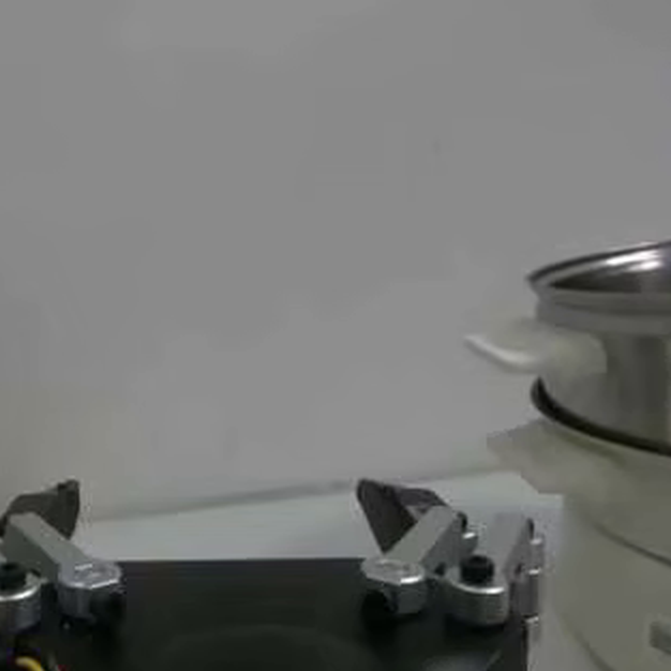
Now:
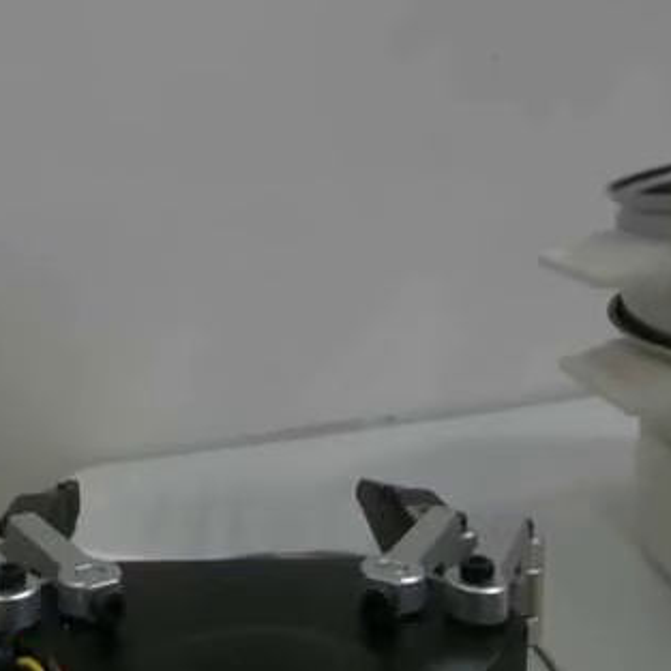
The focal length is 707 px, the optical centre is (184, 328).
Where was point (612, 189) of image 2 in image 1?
[531, 279]
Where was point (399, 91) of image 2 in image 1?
[350, 174]
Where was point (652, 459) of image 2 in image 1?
[573, 534]
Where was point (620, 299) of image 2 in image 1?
[541, 383]
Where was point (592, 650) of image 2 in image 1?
out of view
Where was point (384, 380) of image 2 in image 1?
[335, 448]
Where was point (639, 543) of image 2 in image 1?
[566, 614]
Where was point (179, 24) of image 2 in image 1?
[144, 106]
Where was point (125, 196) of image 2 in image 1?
[88, 264]
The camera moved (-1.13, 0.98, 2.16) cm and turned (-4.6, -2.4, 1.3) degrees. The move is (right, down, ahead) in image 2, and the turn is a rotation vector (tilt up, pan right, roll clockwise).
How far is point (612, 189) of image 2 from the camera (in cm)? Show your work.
Match in image 1: (531, 279)
Lens distortion: small
With the camera's turn undone = (531, 279) rotated by (4.6, 2.4, -1.3) degrees = (570, 211)
Parallax in x = 570 − 612 = -42 px
Pixels from centre = 570 − 184 = 386 px
Depth = (focal length × move right − pixels from centre × move ahead) ÷ parallax = (707 × (-1.13) − 386 × 2.16) ÷ (-42) = (-798.91 − 833.76) ÷ (-42) = -1632.67 ÷ (-42) = 38.9 cm
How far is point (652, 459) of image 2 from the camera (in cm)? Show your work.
Match in image 1: (573, 534)
Lens distortion: small
With the camera's turn undone = (573, 534) rotated by (4.6, 2.4, -1.3) degrees = (608, 469)
Parallax in x = 608 − 652 = -44 px
Pixels from centre = 608 − 184 = 424 px
Depth = (focal length × move right − pixels from centre × move ahead) ÷ parallax = (707 × (-1.13) − 424 × 2.16) ÷ (-44) = (-798.91 − 915.84) ÷ (-44) = -1714.75 ÷ (-44) = 39.0 cm
